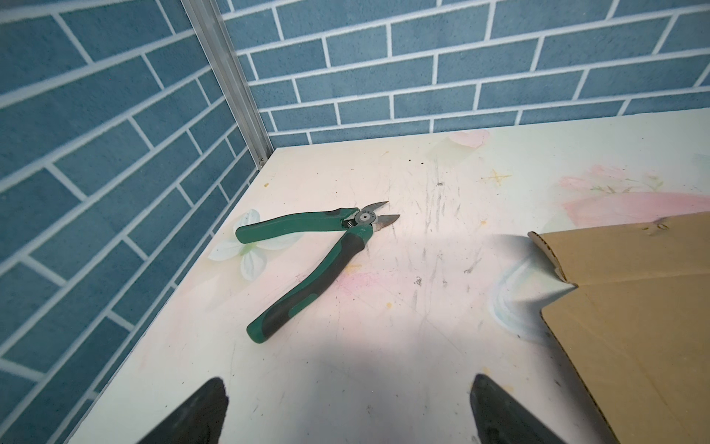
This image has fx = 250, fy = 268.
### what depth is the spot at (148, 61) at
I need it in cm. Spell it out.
Thirty centimetres.

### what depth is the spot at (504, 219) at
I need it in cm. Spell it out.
Twenty-four centimetres.

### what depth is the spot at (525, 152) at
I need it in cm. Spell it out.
Thirty-one centimetres.

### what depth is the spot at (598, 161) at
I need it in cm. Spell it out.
Twenty-seven centimetres.

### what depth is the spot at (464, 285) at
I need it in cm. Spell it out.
Twenty-one centimetres.

